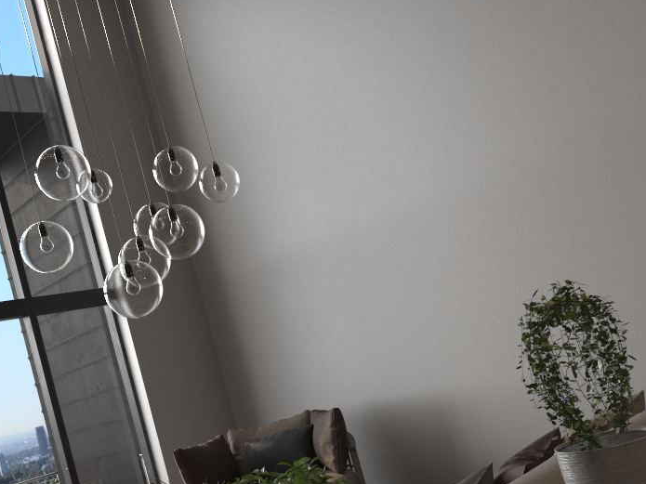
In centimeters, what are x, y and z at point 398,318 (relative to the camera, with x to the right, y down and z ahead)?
(61, 62, 667)

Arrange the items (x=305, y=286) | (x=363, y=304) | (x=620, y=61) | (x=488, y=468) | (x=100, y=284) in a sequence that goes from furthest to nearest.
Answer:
(x=100, y=284) > (x=305, y=286) > (x=363, y=304) > (x=620, y=61) > (x=488, y=468)

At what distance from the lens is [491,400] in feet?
20.1

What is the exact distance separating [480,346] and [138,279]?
3.61 metres

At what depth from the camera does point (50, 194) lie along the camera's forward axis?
11.4 feet

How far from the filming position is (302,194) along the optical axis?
730 centimetres

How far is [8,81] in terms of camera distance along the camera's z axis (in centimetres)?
789

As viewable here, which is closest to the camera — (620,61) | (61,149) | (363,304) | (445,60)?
(61,149)

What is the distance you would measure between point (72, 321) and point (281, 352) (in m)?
2.01

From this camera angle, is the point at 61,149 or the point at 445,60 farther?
the point at 445,60

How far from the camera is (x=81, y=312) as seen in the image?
7637 millimetres

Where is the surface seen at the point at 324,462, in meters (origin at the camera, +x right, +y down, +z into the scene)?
(0.02, 1.73, 6.27)

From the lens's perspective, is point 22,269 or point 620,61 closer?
point 620,61

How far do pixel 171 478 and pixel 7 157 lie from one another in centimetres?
341

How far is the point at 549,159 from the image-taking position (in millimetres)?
5730

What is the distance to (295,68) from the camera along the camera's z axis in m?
7.25

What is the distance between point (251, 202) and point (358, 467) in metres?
2.82

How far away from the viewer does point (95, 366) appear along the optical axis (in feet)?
24.8

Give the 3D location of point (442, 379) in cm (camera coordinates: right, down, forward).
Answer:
(95, 109, 642)

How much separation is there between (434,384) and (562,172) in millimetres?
1911

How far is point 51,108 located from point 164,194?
139 cm

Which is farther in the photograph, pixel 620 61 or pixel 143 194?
pixel 143 194

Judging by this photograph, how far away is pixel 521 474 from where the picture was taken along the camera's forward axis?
2.23 m
